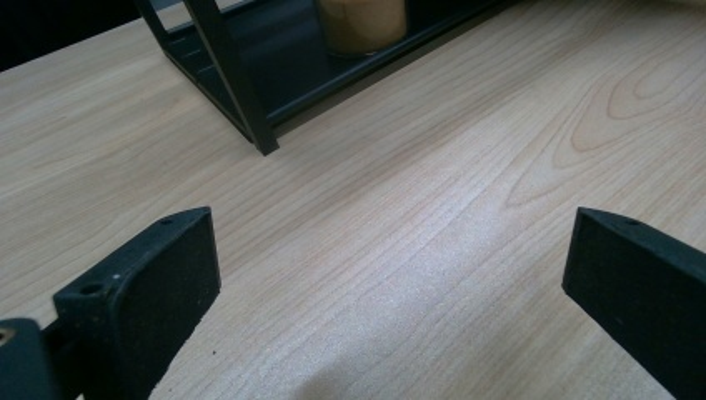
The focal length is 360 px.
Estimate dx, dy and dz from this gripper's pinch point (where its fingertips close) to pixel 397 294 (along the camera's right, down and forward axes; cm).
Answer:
(0.5, 2.3, 0.3)

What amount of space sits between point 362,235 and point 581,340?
0.244ft

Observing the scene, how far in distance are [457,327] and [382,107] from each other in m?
0.123

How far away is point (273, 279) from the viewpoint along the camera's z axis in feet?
0.425

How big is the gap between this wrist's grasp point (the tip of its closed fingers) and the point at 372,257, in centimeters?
2.0

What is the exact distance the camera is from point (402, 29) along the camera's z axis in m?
0.205

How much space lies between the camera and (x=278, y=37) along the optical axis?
0.242 metres

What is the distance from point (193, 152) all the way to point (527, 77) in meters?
0.179

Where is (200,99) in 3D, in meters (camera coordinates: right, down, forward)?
(-0.096, -0.064, 0.226)

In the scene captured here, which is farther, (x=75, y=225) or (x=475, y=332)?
(x=75, y=225)

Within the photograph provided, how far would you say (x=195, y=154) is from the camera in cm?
18.7

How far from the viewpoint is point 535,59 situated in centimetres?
20.1

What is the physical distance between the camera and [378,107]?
0.630ft

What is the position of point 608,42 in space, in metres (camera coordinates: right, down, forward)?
(0.142, -0.088, 0.199)

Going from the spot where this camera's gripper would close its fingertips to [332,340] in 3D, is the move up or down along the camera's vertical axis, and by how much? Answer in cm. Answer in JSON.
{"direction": "down", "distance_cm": 3.5}

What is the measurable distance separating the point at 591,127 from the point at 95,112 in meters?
0.287

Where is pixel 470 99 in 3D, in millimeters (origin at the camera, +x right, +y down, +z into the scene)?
(60, -52, 185)

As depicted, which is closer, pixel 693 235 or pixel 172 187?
pixel 693 235

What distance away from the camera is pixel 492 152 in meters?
0.155

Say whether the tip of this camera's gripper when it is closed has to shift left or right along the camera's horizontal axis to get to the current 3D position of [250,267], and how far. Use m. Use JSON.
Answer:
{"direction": "left", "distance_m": 0.048}

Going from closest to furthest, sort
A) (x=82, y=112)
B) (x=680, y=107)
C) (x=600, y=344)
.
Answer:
(x=600, y=344) → (x=680, y=107) → (x=82, y=112)

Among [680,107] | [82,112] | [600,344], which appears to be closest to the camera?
[600,344]

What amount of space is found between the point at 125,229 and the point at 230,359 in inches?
3.33

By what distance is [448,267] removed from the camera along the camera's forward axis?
4.74 inches

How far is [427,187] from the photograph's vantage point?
14.7 cm
